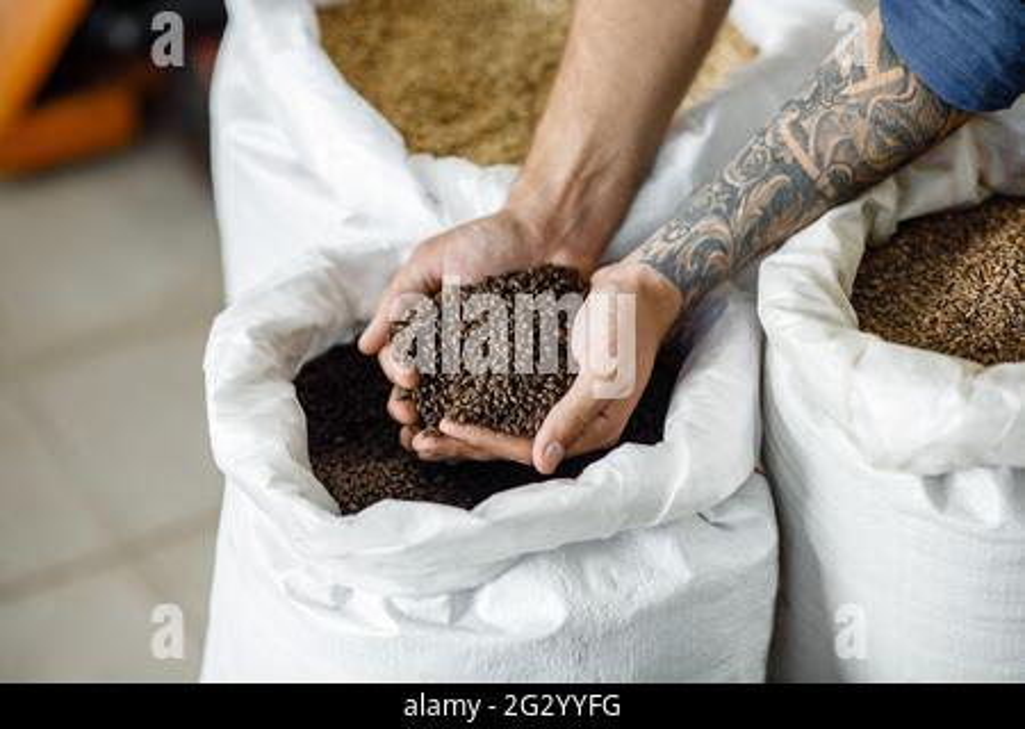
camera-to-white woven sack at (x=499, y=557) distance = 1.60 meters
measured depth of point (x=238, y=83) = 2.09 meters
point-to-point distance the white woven sack at (x=499, y=557)–point (x=335, y=101) = 0.51 meters
point (x=513, y=140) distance to camera = 2.00 meters
point (x=570, y=509) camera depth = 1.58 meters
measured depth of point (x=335, y=101) = 1.91 meters
point (x=570, y=509) ↔ point (x=238, y=83) distance = 0.70 meters
